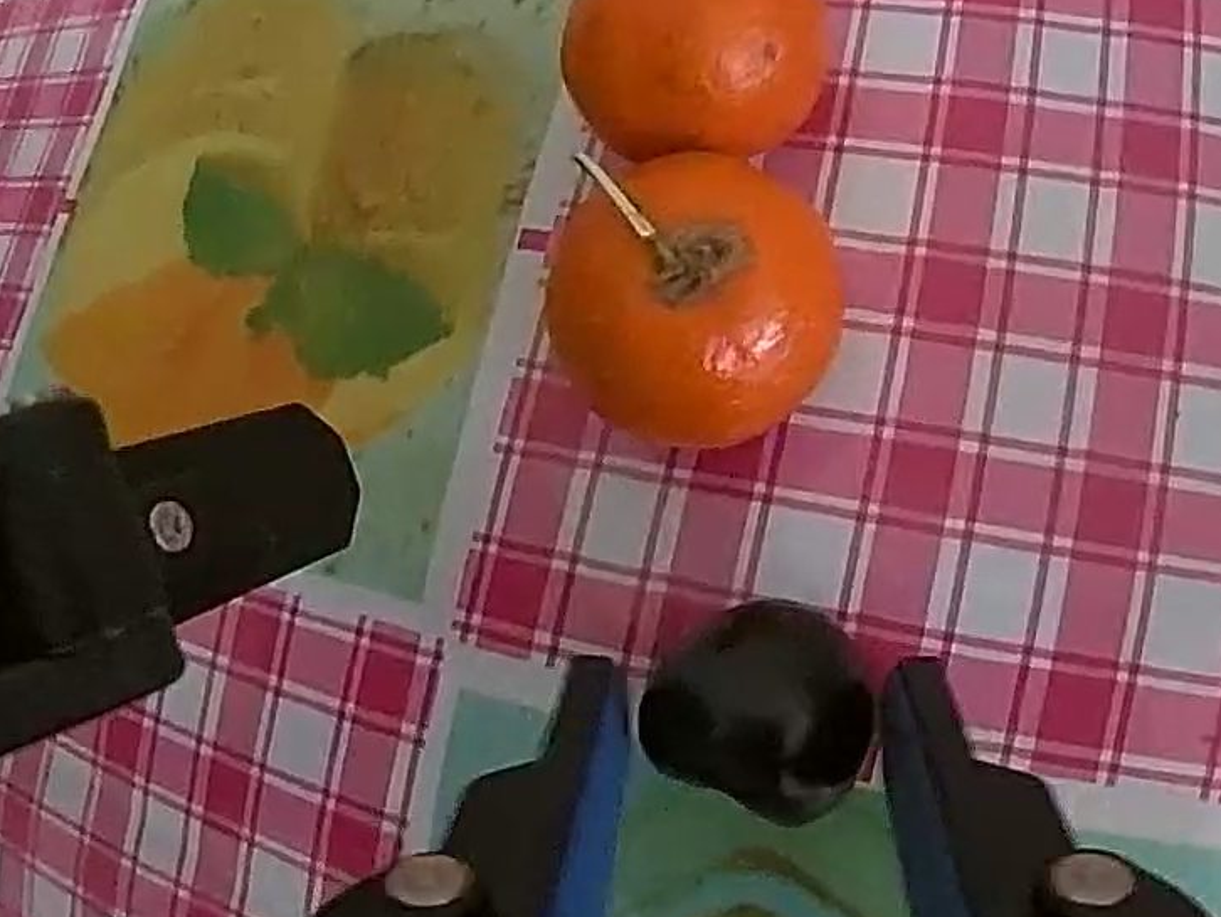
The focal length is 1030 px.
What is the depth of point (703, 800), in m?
0.129
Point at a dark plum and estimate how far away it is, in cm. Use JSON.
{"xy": [757, 731], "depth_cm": 11.0}
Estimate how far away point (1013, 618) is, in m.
0.127
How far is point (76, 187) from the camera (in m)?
0.182
